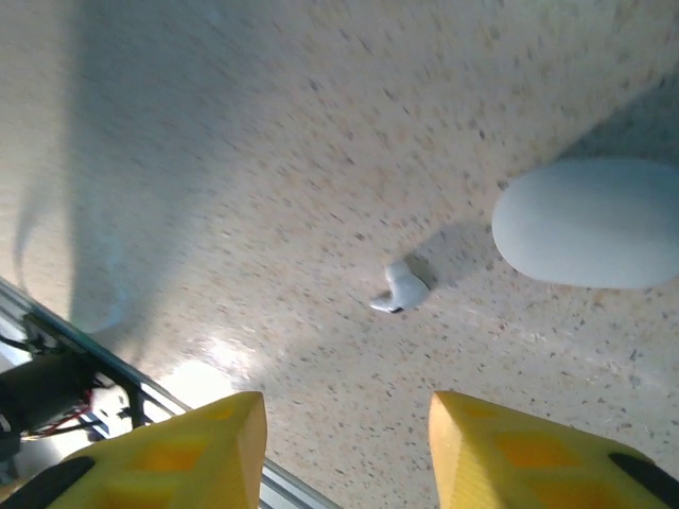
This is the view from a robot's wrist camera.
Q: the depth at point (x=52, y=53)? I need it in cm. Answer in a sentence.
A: It's about 30.1 cm away.
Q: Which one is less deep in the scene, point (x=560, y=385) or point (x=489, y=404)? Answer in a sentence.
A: Pretty sure it's point (x=489, y=404).
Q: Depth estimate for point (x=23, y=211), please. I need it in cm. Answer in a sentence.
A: It's roughly 40.4 cm from the lens.
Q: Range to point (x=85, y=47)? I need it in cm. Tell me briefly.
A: Depth: 27.8 cm.
